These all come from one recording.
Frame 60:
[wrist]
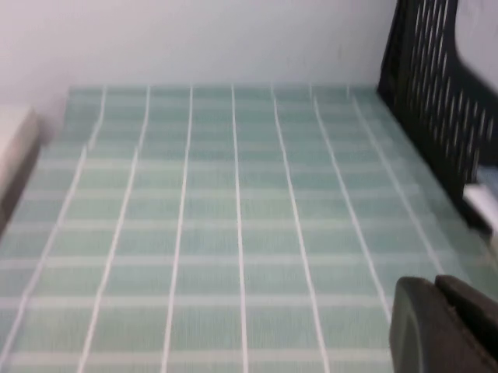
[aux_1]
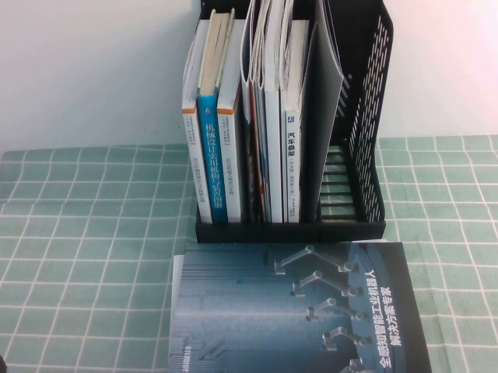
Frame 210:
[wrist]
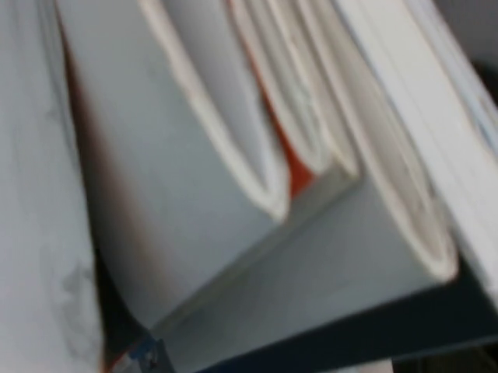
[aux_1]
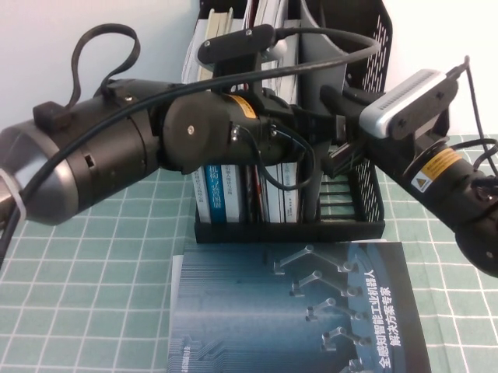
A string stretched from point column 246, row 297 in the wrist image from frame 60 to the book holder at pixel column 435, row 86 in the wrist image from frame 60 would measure 27.7 centimetres.
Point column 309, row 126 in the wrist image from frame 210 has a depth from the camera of 5.8 centimetres.
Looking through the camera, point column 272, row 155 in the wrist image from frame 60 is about 48.1 centimetres away.
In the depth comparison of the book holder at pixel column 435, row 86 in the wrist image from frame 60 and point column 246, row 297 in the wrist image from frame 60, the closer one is point column 246, row 297 in the wrist image from frame 60.
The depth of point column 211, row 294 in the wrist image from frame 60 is 33.4 centimetres.
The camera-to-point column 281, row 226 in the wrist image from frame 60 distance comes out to 39.4 centimetres.
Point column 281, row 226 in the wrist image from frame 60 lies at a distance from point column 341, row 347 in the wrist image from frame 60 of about 12.0 centimetres.
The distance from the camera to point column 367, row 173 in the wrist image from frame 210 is 5.9 centimetres.
